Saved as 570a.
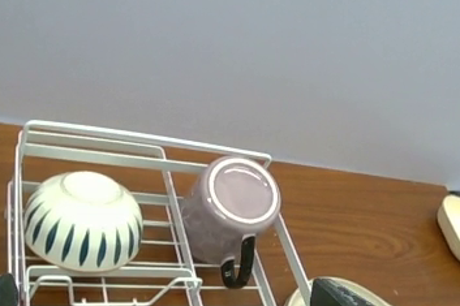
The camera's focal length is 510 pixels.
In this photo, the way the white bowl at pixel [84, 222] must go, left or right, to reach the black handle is right.
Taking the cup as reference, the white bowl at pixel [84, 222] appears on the left side in the photo.
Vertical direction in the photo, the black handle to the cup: up.
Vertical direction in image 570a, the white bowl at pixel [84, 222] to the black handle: down.
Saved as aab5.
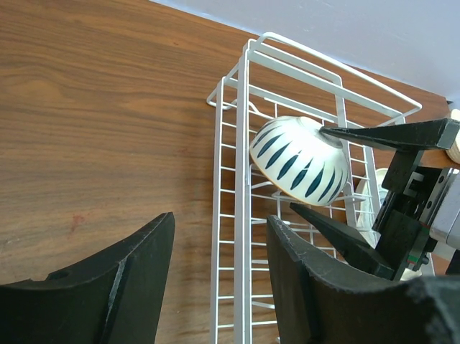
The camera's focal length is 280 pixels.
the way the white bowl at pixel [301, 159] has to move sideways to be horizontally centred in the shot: left.
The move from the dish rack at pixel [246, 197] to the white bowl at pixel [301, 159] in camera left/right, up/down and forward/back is 5 cm to the right, 3 cm up and 2 cm forward.
